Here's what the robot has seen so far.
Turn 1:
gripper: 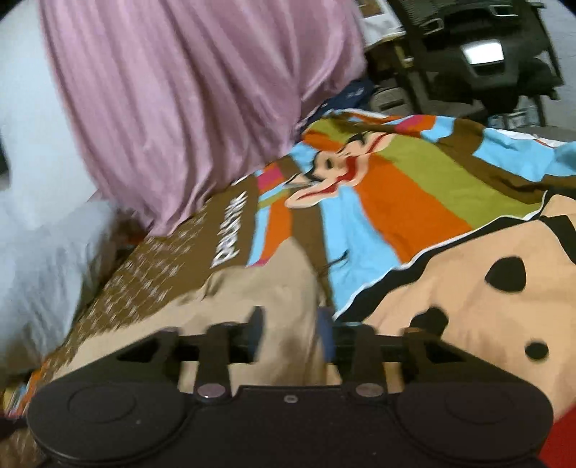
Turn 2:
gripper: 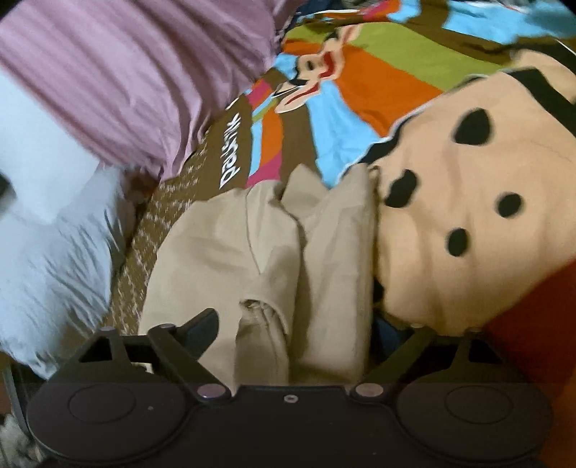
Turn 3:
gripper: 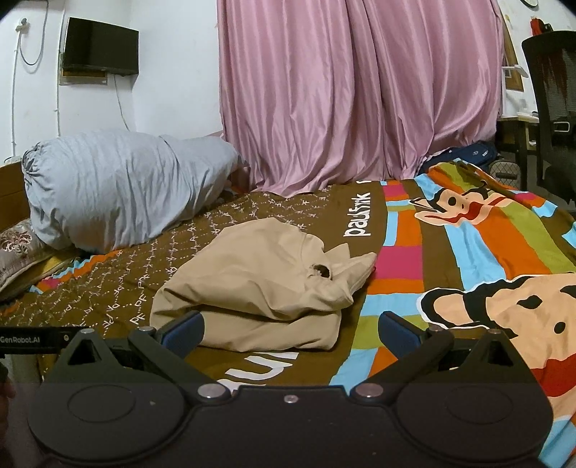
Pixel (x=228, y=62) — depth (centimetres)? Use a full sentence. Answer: The depth of pixel (x=228, y=62) is 126.0 centimetres.
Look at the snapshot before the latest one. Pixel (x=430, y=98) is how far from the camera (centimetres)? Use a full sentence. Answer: The range from the camera to pixel (x=430, y=98) is 21.0 centimetres.
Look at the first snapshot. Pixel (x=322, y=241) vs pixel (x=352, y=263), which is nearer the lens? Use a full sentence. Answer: Comparing pixel (x=322, y=241) with pixel (x=352, y=263), the nearer to the camera is pixel (x=352, y=263).
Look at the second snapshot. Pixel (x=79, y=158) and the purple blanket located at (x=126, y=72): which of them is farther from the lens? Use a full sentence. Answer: Of pixel (x=79, y=158) and the purple blanket located at (x=126, y=72), the one farther from the camera is pixel (x=79, y=158).
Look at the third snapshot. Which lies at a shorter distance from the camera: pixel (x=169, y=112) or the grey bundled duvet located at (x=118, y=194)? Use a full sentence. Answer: Looking at pixel (x=169, y=112) and the grey bundled duvet located at (x=118, y=194), the camera sits closer to the grey bundled duvet located at (x=118, y=194).
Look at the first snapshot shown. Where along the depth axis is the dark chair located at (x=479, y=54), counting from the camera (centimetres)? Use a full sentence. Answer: The dark chair located at (x=479, y=54) appears at a camera distance of 44.1 centimetres.
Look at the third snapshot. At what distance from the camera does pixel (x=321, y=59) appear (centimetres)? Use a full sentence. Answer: From the lens, pixel (x=321, y=59) is about 106.8 centimetres away.
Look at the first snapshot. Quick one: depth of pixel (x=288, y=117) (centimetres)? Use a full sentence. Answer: The camera sees pixel (x=288, y=117) at a depth of 116.9 centimetres.
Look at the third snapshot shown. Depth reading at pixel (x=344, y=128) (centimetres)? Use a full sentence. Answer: Pixel (x=344, y=128) lies at roughly 117.8 centimetres from the camera.
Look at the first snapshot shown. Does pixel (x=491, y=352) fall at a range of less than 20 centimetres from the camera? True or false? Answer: True
